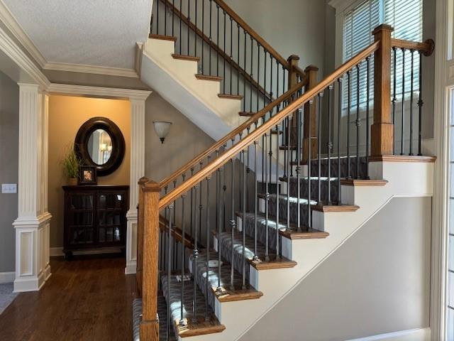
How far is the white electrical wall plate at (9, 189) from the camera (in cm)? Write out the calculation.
Edge pixels: (1, 188), (17, 188)
True size ≈ 19.3 cm
Size in pixels = 17 − 1 = 16 px
Focal length ≈ 320 px
Depth = focal length × true size / size in pixels = 320 × 19.3 / 16 = 386.0 cm
